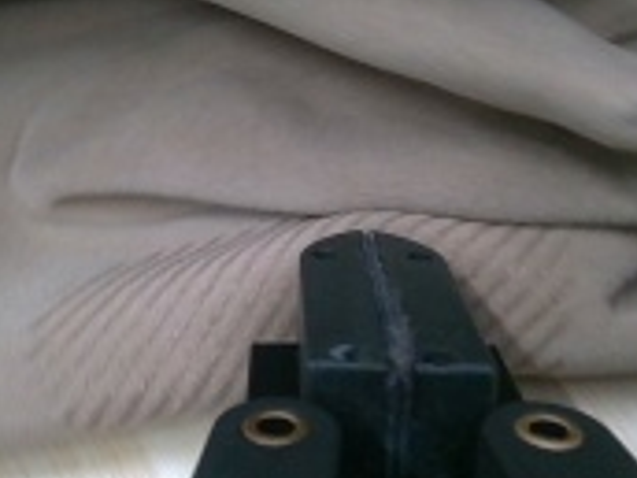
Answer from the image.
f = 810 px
which is nearer, the spot at pixel (5, 287) or the spot at pixel (209, 457)
=> The spot at pixel (209, 457)
What's the distance between the spot at pixel (168, 231) and the spot at pixel (309, 161)? Roughly is fine.
=> Approximately 1 inch
camera to the spot at pixel (401, 9) distance pls
Roughly is fine.
=> Approximately 4 inches
Looking at this photo, what's the depth of the spot at pixel (605, 235)? Roughly is fine.
=> Approximately 4 inches
please estimate depth for the spot at pixel (620, 176)
Roughly is fine.
=> Approximately 4 inches
What distance is the spot at pixel (309, 161) from the camera at? Roughly is fine.
=> Approximately 4 inches
